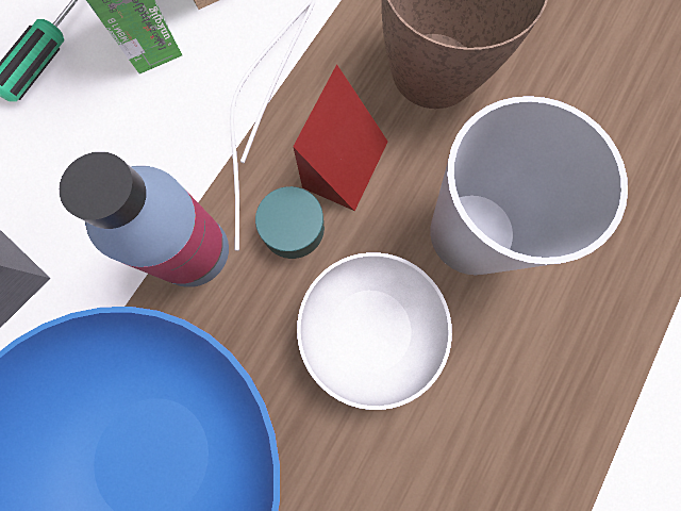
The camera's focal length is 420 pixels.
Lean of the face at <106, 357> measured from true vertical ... 43 degrees
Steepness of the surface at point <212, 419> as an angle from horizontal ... 12 degrees
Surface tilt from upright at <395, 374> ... 50 degrees
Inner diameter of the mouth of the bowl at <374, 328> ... 8.5 centimeters
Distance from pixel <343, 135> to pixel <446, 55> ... 7.4 centimeters
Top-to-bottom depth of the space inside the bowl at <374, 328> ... 3.1 centimeters
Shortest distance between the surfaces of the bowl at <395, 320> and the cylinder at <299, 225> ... 2.1 centimeters
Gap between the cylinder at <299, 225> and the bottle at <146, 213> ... 2.3 centimeters
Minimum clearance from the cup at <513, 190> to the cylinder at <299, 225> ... 7.0 centimeters
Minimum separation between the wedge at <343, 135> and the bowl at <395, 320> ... 4.4 centimeters
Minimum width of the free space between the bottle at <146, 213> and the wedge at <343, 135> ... 6.2 centimeters
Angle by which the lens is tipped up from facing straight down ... 13 degrees
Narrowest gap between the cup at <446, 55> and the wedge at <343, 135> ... 3.2 centimeters
